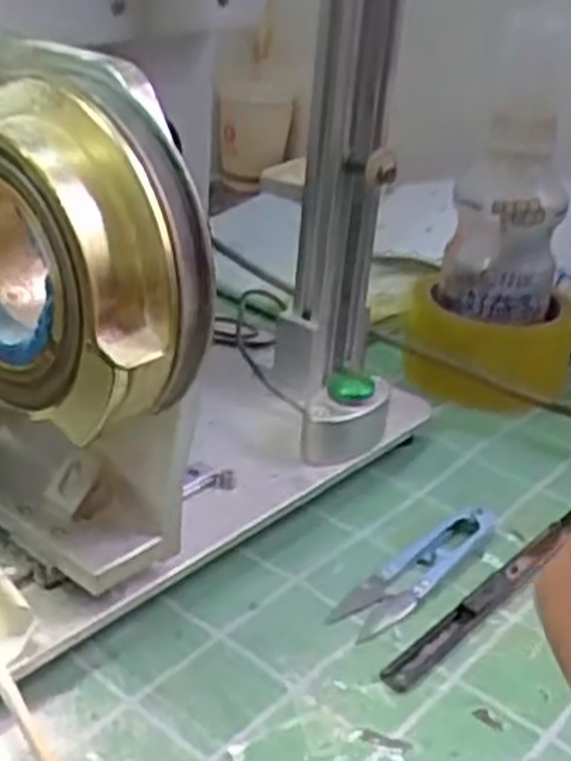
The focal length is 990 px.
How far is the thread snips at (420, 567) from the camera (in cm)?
42.7
